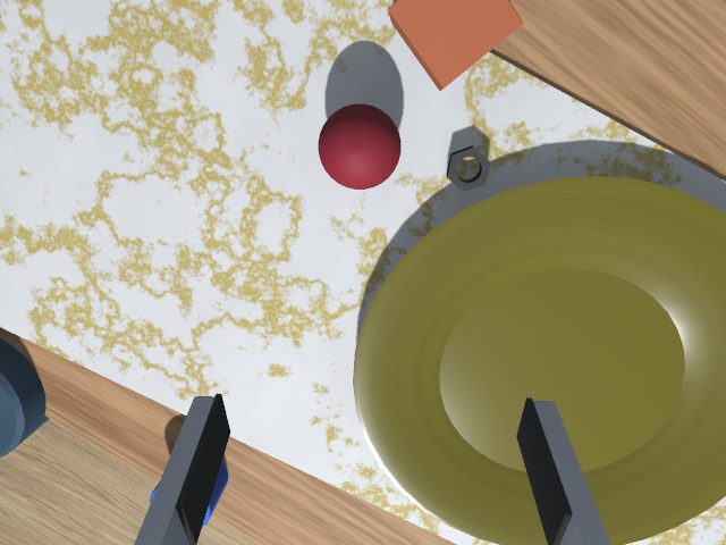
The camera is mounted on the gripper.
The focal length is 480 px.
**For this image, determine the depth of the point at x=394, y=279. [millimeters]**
Around 257 mm

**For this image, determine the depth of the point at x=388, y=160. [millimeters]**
Around 220 mm

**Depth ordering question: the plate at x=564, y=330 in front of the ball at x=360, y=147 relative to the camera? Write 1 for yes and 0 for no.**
0

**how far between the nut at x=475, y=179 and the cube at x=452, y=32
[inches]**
Around 2.8 in

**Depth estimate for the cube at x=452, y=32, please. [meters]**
Around 0.195 m

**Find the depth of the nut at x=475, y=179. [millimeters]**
Around 241 mm

